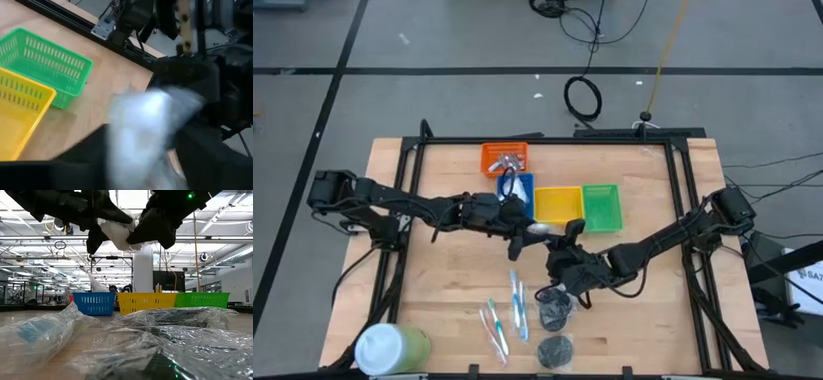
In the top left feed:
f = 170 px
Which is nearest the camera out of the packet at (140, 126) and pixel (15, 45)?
The packet at (140, 126).
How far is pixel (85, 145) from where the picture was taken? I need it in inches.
Around 2.8 in.
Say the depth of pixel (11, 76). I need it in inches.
Around 9.5 in.
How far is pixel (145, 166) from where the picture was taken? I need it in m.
Around 0.084 m.
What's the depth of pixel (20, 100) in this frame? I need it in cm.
Around 26.3 cm.
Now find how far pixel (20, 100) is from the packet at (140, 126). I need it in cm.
Around 24.5 cm.
